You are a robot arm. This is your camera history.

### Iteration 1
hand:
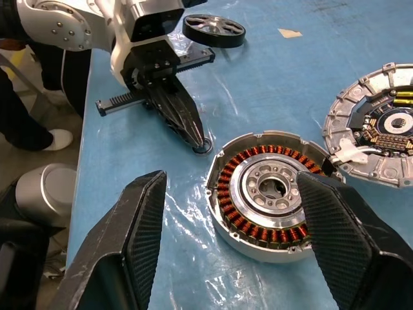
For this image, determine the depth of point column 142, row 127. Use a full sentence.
The range from the camera to point column 142, row 127 is 10.8 inches.

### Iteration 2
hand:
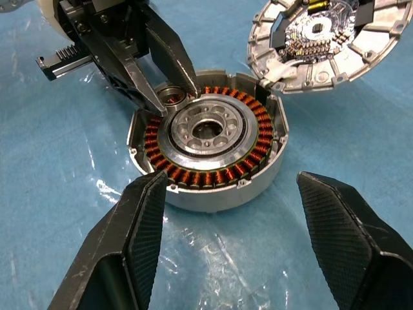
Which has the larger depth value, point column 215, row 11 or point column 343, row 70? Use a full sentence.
Checking point column 215, row 11 against point column 343, row 70, the farther from the camera turns out to be point column 215, row 11.
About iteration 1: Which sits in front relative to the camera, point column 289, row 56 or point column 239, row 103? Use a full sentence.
Between point column 289, row 56 and point column 239, row 103, the one more in the foreground is point column 239, row 103.
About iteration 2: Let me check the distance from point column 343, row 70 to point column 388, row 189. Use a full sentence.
Point column 388, row 189 lies at a distance from point column 343, row 70 of about 3.0 inches.
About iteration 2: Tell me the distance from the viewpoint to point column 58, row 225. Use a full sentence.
The camera depth at point column 58, row 225 is 6.4 inches.
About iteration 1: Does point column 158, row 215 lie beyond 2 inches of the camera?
Yes.
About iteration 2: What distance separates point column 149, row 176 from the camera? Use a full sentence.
The z-distance from the camera to point column 149, row 176 is 3.7 inches.
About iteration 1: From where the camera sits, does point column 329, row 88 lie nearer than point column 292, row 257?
No.
